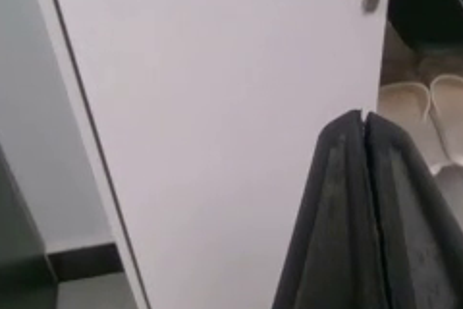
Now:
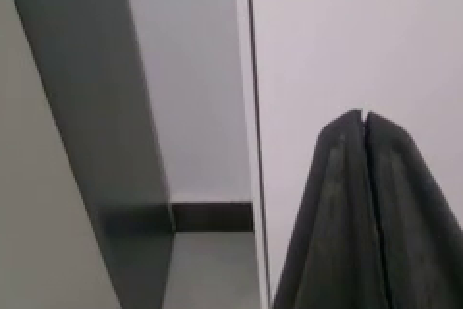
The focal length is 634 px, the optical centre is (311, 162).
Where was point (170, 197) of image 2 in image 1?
[45, 248]
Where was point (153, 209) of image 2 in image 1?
[26, 263]
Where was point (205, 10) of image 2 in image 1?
[44, 49]
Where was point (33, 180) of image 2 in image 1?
out of view
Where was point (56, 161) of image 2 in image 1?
out of view
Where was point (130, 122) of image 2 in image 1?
out of view
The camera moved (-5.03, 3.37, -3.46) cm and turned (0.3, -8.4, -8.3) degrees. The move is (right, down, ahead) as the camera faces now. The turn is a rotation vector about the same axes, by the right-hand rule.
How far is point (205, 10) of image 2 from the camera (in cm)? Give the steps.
Match in image 1: (44, 49)
Lens distortion: small
With the camera's turn undone = (44, 49) rotated by (-0.3, 8.4, 8.3) degrees = (165, 29)
Parallax in x = 165 - 205 = -40 px
Pixels from centre = 165 - 311 = -146 px
Depth = (focal length × move right - pixels from centre × move ahead) / parallax = (634 × (-5.03) - (-146) × (-3.46)) / (-40) = (-3189.02 - 505.16) / (-40) = -3694.18 / (-40) = 92.4 cm
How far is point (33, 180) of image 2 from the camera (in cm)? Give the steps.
Match in image 1: out of view, so can't triangulate
Depth by eye ≈ 72.4 cm
